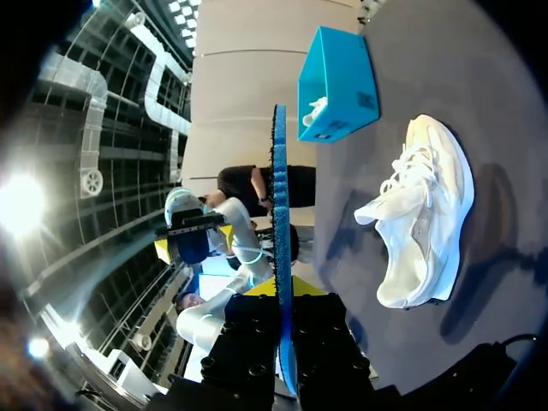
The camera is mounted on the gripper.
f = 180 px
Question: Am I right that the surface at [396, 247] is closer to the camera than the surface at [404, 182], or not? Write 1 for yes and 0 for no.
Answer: 0

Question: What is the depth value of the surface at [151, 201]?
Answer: I'd estimate 5048 mm.

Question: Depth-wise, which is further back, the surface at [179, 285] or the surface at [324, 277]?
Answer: The surface at [179, 285] is farther.

